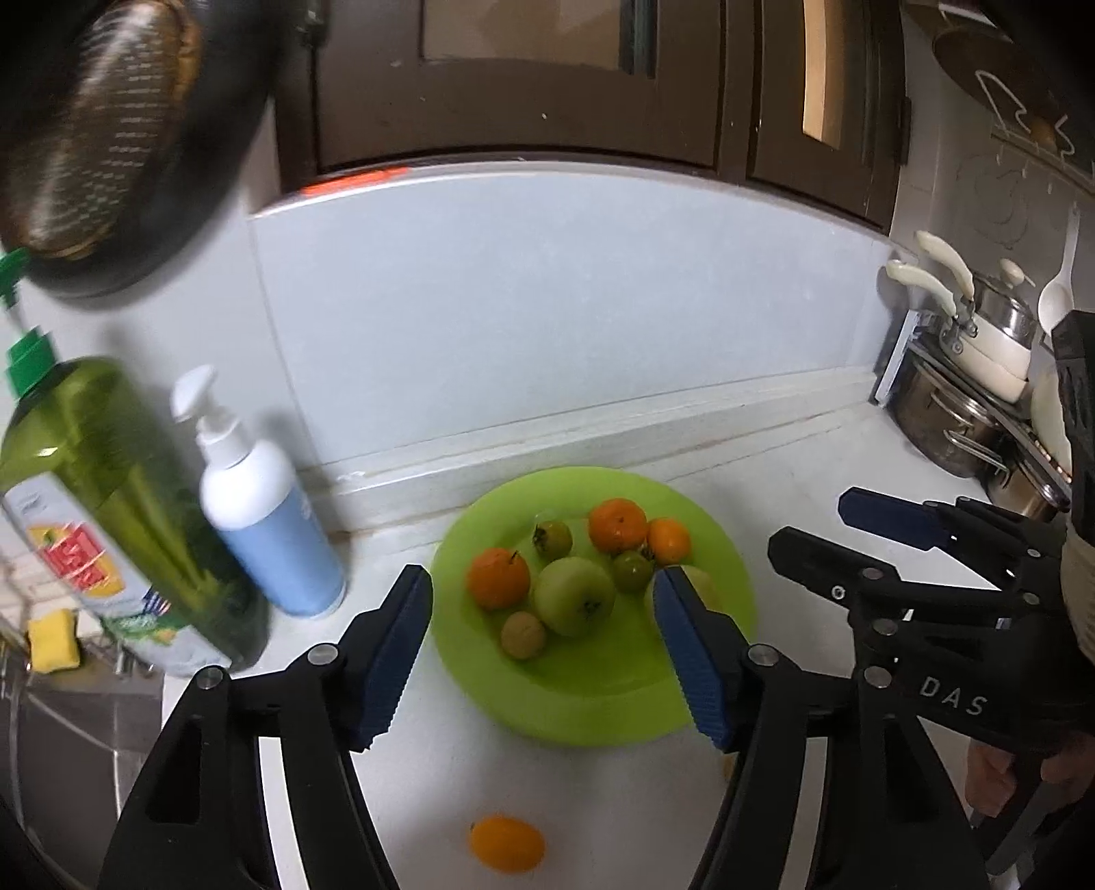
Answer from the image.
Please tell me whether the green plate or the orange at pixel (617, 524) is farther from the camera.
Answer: orange
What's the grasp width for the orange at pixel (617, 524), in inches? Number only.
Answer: 1.6
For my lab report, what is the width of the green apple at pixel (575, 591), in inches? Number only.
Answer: 1.9
